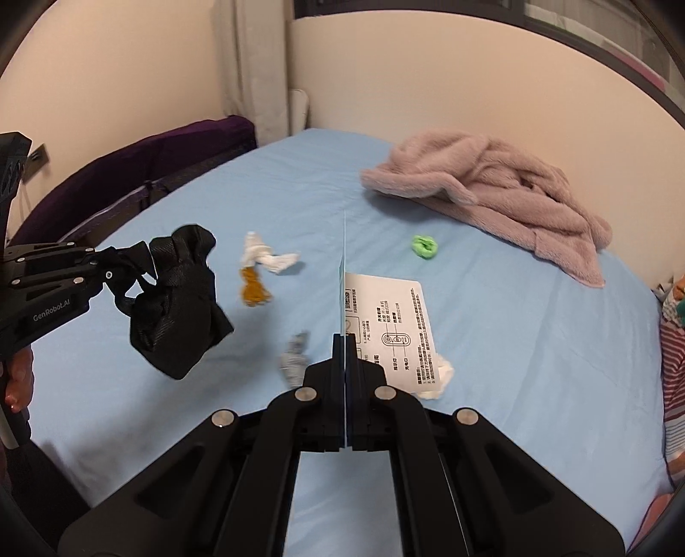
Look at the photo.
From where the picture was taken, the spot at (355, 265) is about 425 mm away.
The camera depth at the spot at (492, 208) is 474 mm.
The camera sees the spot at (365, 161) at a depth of 693 mm.
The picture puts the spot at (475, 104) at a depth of 543 mm.
